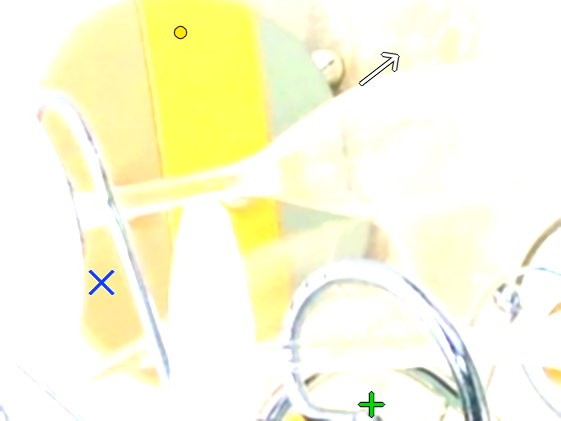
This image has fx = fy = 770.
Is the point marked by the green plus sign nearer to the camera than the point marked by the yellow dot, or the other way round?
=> the point marked by the yellow dot
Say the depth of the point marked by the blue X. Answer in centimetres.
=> 40 centimetres
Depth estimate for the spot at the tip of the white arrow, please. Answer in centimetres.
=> 52 centimetres
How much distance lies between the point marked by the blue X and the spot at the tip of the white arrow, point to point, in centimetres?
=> 25 centimetres
